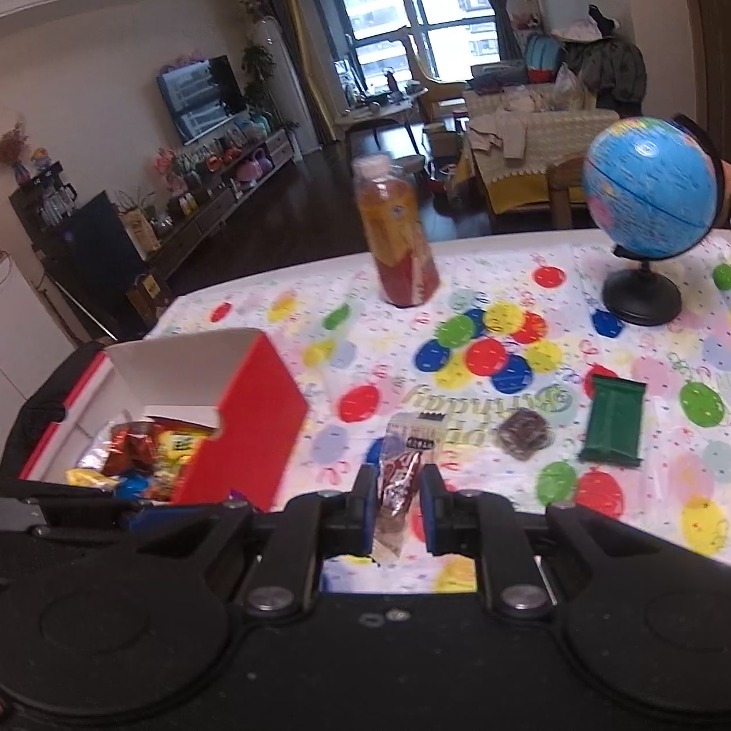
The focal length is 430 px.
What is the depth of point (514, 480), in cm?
33.0
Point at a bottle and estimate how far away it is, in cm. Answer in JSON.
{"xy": [387, 202], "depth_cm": 43.9}
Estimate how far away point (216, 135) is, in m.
3.288
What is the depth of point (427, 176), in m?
2.864
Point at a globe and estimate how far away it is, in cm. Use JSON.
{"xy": [651, 185], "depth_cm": 29.3}
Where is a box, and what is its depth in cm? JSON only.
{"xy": [243, 390], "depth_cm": 34.6}
